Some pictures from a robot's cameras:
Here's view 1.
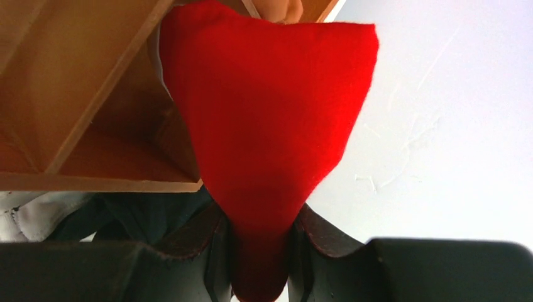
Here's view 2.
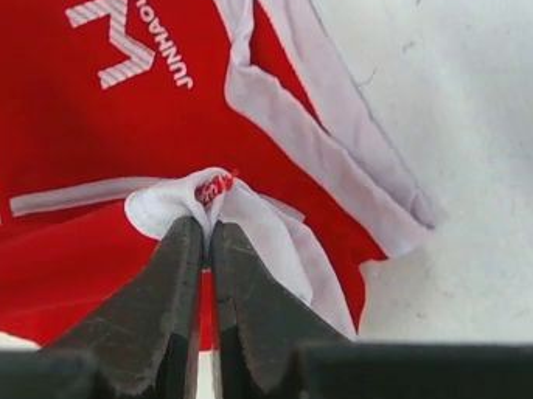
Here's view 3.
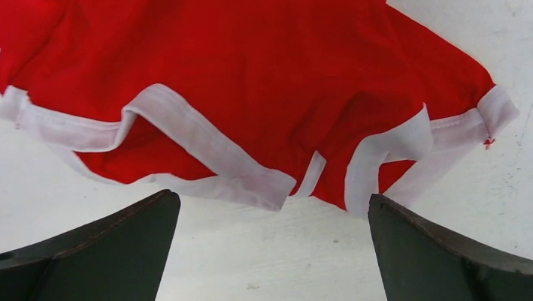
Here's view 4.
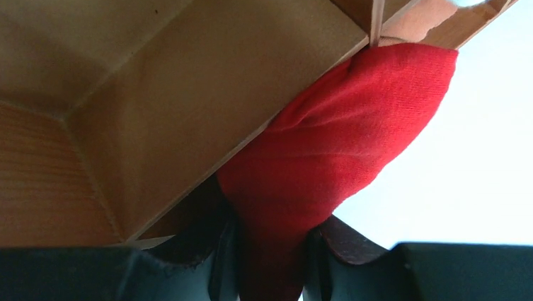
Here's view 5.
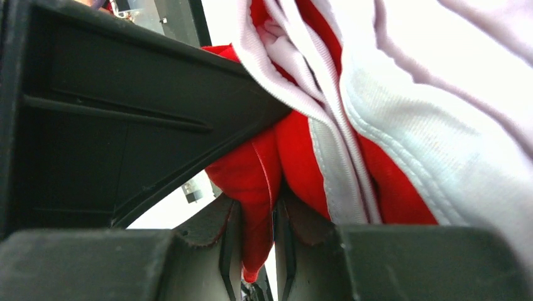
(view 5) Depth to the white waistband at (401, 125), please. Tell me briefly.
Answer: Roughly 6.6 centimeters from the viewpoint.
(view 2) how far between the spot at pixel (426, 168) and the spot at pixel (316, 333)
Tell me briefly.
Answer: About 19.2 centimeters apart.
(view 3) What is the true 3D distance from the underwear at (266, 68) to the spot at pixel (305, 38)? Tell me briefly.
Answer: I get 2.4 centimeters.
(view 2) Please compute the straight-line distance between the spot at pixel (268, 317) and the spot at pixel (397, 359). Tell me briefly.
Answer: Looks like 5.5 centimeters.
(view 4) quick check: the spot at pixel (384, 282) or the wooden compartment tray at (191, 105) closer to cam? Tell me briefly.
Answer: Going with the spot at pixel (384, 282).
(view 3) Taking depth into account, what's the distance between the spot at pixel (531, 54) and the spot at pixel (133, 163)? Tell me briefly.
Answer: Best guess: 22.2 centimeters.
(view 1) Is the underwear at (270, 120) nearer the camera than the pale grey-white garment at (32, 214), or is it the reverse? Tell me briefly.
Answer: That's the underwear.
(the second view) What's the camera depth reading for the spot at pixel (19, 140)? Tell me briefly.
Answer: Its depth is about 31.0 centimeters.
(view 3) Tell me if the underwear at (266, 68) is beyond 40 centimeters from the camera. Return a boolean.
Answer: false
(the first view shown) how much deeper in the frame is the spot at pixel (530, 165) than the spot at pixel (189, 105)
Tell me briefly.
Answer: My estimate is 16.1 centimeters.
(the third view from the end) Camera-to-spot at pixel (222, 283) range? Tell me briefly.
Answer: I'd estimate 23.8 centimeters.
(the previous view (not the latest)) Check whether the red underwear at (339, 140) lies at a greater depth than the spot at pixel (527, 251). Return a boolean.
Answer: true
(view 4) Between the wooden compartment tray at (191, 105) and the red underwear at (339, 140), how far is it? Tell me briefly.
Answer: Best guess: 4.4 centimeters.
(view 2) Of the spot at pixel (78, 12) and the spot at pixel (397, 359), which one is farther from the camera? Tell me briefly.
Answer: The farther one is the spot at pixel (78, 12).
